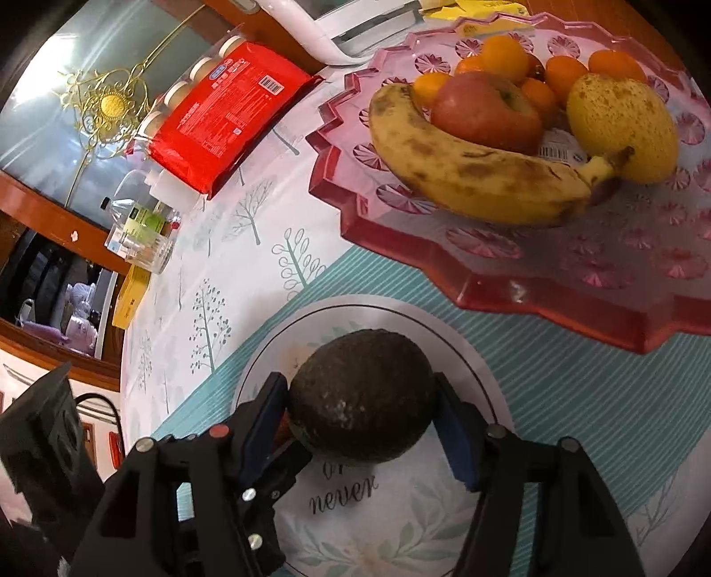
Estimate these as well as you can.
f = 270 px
Q1. what depth is the point at x=354, y=515 at
[mm] No need to be exact.
A1. ~117 millimetres

Q2. In this picture, how far from the camera is the point at x=250, y=432 (mm)? No need to be exact.
A2. ~76 millimetres

Q3. The point at x=563, y=349 and the point at x=417, y=444: which is further from the camera?
A3. The point at x=417, y=444

Q4. Give me the range from the camera to the point at x=207, y=369. [mm] No need to be exact.
A4. ~231 millimetres

Q5. How far back from the lens is the point at x=513, y=335 (mm)? No need to be exact.
A5. ~111 millimetres

Q6. Say the depth of the point at x=457, y=276. [mm] No need to be exact.
A6. ~64 millimetres

Q7. how far is the point at x=563, y=349 from the point at x=250, y=432 in real life
[mm] No need to be exact.
A7. ~131 millimetres

Q8. Measure the straight-line distance from the point at x=354, y=515 to the point at x=513, y=335. [mm] No need to be exact.
A8. ~127 millimetres

